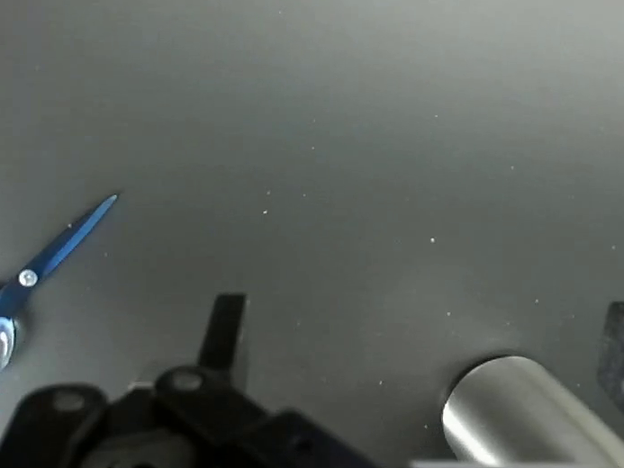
the surface at (387, 372) camera depth (mm): 490
camera depth of the surface at (236, 444) (mm): 91
the surface at (48, 195) distance from viewpoint (mm): 406
z offset the surface at (492, 332) from the surface at (6, 193) (mm): 99
measured depth of the surface at (471, 32) (mm): 432
